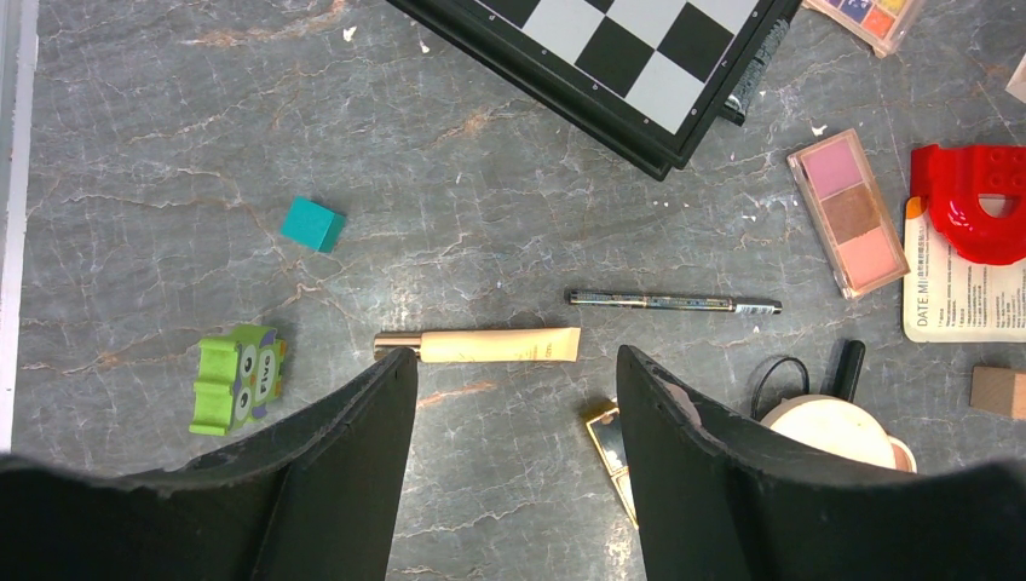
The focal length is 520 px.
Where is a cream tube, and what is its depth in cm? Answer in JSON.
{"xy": [525, 344], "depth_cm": 32.0}
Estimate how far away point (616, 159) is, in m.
0.34
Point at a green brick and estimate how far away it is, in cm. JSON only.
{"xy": [311, 226], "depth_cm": 30.3}
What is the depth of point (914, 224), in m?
0.35
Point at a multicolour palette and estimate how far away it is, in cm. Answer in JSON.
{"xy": [831, 170], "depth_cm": 34.5}
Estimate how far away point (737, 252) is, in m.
0.35
